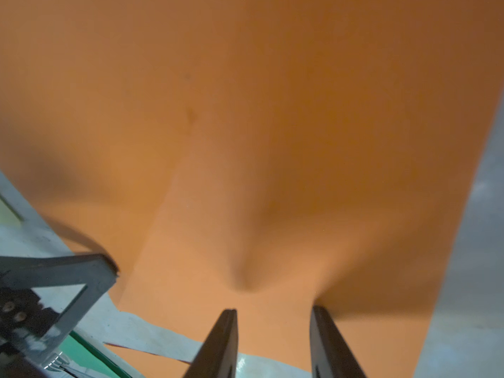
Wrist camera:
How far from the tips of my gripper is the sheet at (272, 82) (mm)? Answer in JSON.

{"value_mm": 82}

